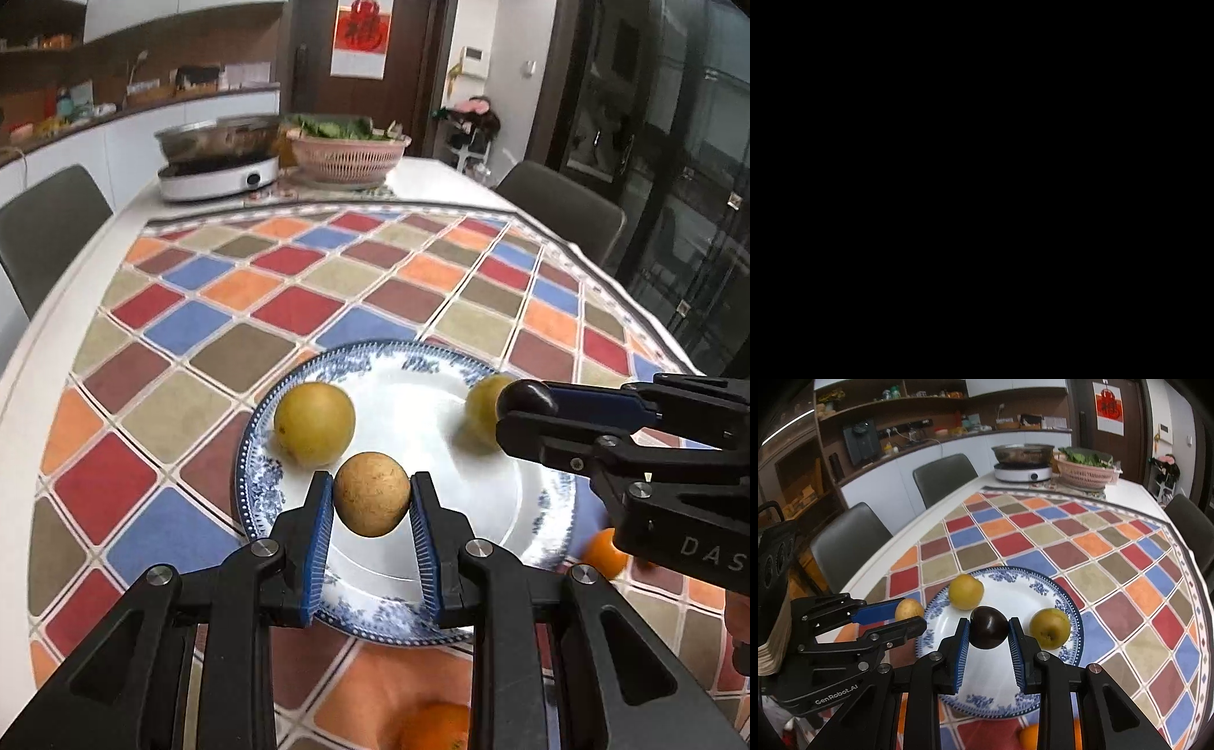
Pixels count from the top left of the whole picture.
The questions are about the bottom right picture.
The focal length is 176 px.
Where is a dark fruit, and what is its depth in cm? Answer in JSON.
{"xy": [989, 631], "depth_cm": 10.7}
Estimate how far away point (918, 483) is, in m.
0.664
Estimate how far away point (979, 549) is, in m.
0.344
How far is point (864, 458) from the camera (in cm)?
80.8
